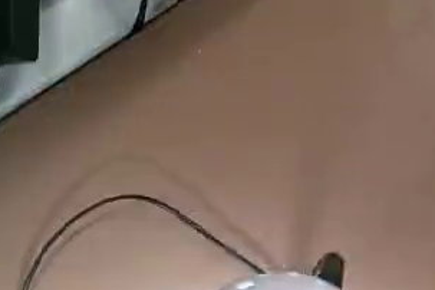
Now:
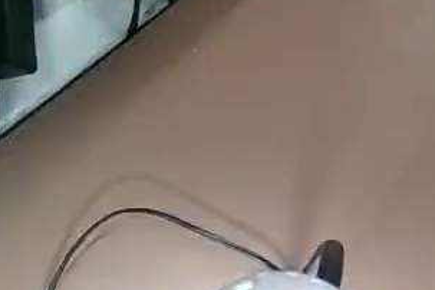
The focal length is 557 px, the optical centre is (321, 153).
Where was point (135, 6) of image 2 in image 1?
[143, 1]
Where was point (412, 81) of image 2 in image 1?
[416, 99]
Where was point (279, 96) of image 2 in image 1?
[279, 104]
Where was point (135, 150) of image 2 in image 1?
[130, 147]
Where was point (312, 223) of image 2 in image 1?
[301, 236]
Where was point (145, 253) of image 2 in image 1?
[130, 253]
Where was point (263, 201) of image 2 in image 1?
[253, 210]
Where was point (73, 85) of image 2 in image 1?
[74, 76]
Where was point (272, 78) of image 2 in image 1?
[274, 85]
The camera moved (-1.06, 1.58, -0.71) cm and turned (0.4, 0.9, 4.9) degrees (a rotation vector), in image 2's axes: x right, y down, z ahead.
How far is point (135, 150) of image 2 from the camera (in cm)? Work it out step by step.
Same point in image 1: (130, 147)
Lens distortion: small
With the camera's turn undone = (130, 147) rotated by (-0.4, -0.9, -4.9) degrees = (121, 168)
Shift in y = 168 - 150 = 18 px
Pixels from centre = 168 - 153 = 15 px
Depth = (focal length * move down - pixels from centre * move ahead) / shift = (557 * 1.58 - 15 * (-0.71)) / 18 = (880.06 - (-10.65)) / 18 = 890.71 / 18 = 49.5 cm
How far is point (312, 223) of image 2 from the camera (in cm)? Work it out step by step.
Same point in image 1: (301, 236)
Lens distortion: small
With the camera's turn undone = (301, 236) rotated by (-0.4, -0.9, -4.9) degrees = (300, 242)
Shift in y = 242 - 223 = 19 px
Pixels from centre = 242 - 153 = 89 px
Depth = (focal length * move down - pixels from centre * move ahead) / shift = (557 * 1.58 - 89 * (-0.71)) / 19 = (880.06 - (-63.19)) / 19 = 943.25 / 19 = 49.6 cm
